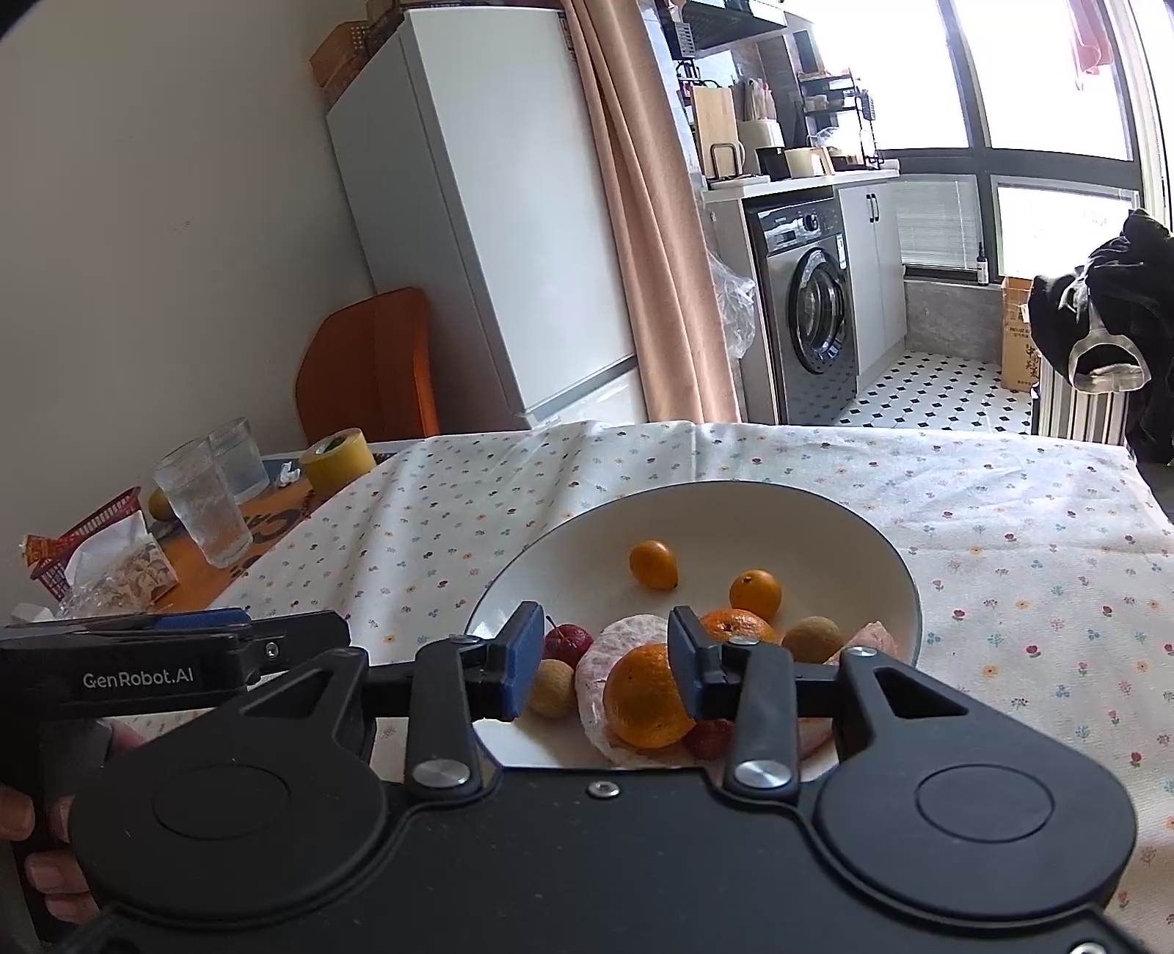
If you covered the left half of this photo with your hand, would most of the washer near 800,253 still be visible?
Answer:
yes
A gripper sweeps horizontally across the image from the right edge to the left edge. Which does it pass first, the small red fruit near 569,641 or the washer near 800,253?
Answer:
the washer
